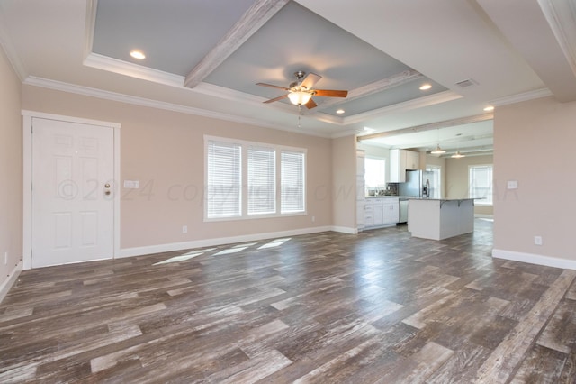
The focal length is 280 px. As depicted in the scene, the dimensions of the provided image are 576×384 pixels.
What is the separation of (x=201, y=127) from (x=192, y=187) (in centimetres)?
116

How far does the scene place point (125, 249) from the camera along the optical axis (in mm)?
4594

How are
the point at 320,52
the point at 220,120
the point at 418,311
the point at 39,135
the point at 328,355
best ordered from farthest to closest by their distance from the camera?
the point at 220,120 → the point at 39,135 → the point at 320,52 → the point at 418,311 → the point at 328,355

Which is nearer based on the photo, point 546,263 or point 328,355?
point 328,355

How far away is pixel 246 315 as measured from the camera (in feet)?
8.29

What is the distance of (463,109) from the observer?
5102 mm

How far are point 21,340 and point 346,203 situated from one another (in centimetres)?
639

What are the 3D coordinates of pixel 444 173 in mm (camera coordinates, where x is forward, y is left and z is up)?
(12430, -6968, 823)

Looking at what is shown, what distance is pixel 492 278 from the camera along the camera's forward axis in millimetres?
3619

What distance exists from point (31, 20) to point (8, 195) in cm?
192

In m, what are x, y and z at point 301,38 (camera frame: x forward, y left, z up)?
(3.03, -0.15, 1.67)

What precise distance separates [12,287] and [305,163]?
5.58 meters

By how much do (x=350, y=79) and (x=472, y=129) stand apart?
4.83m

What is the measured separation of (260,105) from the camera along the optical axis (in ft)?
16.7

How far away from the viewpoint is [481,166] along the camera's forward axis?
452 inches

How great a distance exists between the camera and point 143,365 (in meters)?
1.81

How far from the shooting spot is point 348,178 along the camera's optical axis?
7.27 metres

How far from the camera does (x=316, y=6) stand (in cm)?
227

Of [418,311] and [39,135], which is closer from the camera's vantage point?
[418,311]

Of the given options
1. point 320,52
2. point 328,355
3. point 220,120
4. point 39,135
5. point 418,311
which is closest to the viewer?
point 328,355

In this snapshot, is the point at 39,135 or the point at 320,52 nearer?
the point at 320,52

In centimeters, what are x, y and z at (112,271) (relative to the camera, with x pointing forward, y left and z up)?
(382, 241, -109)

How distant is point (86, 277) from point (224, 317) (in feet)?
7.56
